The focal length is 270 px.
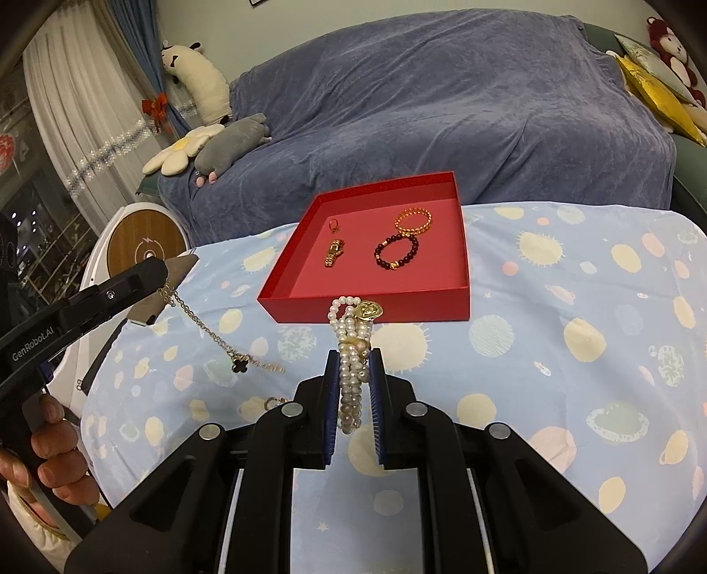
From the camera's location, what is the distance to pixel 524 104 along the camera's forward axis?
0.640 meters

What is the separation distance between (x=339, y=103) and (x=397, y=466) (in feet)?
4.211

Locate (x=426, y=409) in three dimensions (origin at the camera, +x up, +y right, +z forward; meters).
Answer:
(-0.038, 0.022, 0.077)

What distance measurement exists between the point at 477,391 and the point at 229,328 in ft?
1.091

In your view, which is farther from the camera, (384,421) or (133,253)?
(133,253)

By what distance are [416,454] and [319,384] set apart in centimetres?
4.2

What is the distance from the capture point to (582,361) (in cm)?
17.9

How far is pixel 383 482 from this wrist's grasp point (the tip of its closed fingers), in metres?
0.135

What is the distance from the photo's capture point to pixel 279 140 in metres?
1.116

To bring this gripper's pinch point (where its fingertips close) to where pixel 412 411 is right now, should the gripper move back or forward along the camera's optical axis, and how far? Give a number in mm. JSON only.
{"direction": "back", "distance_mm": 53}

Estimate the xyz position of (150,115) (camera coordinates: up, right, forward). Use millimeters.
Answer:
(1087, -1296, 1097)

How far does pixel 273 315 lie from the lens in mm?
330

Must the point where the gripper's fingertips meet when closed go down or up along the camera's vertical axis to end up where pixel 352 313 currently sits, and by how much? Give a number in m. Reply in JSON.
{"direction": "up", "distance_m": 0.024}

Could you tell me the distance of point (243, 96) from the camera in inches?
48.65

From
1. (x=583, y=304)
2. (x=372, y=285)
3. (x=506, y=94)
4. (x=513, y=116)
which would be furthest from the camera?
(x=506, y=94)

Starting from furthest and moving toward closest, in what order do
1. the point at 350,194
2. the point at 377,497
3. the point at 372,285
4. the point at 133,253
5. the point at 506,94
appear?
the point at 133,253 > the point at 506,94 > the point at 350,194 > the point at 372,285 > the point at 377,497

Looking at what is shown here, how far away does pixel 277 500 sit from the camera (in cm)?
4.4

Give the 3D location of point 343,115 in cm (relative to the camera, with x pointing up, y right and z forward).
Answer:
(74.0, -4.5, 100.5)

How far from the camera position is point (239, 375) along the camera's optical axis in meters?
0.300

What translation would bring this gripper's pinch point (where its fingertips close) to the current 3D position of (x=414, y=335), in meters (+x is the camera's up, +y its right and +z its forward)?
(-0.013, 0.060, 0.139)

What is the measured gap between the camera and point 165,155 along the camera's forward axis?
3.426 feet

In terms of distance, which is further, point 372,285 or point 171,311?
point 171,311

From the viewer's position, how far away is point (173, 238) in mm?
1086

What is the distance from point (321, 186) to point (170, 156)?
911 millimetres

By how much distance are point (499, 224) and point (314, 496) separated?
0.389 metres

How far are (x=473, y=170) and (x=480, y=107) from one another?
11.22 inches

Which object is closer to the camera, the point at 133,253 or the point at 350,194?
the point at 350,194
